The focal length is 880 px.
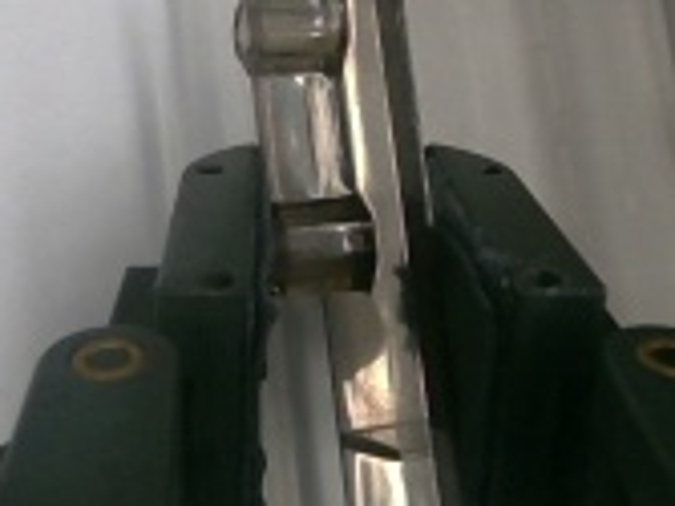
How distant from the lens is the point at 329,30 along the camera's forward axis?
0.291 feet

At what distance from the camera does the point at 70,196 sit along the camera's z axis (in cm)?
10.8

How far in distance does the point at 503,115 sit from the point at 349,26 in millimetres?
46

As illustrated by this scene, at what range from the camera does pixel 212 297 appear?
69mm

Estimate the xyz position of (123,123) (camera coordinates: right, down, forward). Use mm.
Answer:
(-28, -17, 111)

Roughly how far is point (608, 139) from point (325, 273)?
0.07m

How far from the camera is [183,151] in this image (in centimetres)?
11.4

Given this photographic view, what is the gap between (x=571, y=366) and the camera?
2.84 inches

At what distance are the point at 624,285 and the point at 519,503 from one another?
2.56 inches

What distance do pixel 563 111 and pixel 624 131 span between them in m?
0.01

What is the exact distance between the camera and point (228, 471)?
0.225 feet

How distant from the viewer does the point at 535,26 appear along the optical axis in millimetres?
134

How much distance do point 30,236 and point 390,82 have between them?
49 mm

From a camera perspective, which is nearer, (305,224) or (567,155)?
(305,224)

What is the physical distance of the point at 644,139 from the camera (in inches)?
5.46

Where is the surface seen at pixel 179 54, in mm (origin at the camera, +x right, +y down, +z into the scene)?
(-21, -27, 114)

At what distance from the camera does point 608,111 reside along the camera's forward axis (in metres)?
0.14

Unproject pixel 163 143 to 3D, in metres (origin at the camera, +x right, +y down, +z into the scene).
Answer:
(-0.023, -0.014, 0.113)

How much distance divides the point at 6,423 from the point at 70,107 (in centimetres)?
3.9
